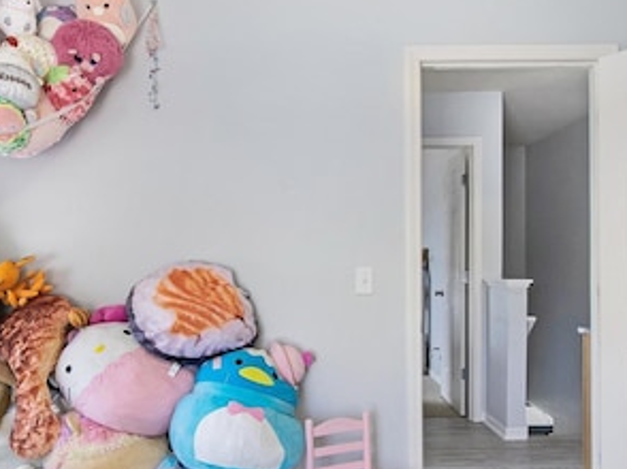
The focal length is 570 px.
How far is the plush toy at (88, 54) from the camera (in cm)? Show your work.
Endpoints: (56, 30), (121, 67)
Real size: about 27.9 cm
Size in the image = sqrt((121 - 56)^2 + (67 - 30)^2) = 75 px
Depth = focal length * real size / size in the image = 570 * 27.9 / 75 = 212.0 cm
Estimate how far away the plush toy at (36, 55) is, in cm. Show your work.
Endpoints: (10, 36), (57, 83)
Real size: about 24.1 cm
Size in the image = sqrt((57 - 10)^2 + (83 - 36)^2) = 66 px
Depth = focal length * real size / size in the image = 570 * 24.1 / 66 = 208.1 cm
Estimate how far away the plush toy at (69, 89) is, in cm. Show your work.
Endpoints: (48, 99), (89, 75)
Real size: about 17.7 cm
Size in the image = sqrt((89 - 48)^2 + (99 - 75)^2) = 48 px
Depth = focal length * real size / size in the image = 570 * 17.7 / 48 = 210.2 cm
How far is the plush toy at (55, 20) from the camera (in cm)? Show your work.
Endpoints: (38, 17), (76, 17)
Real size: about 14.2 cm
Size in the image = 76 - 38 = 38 px
Depth = focal length * real size / size in the image = 570 * 14.2 / 38 = 213.0 cm
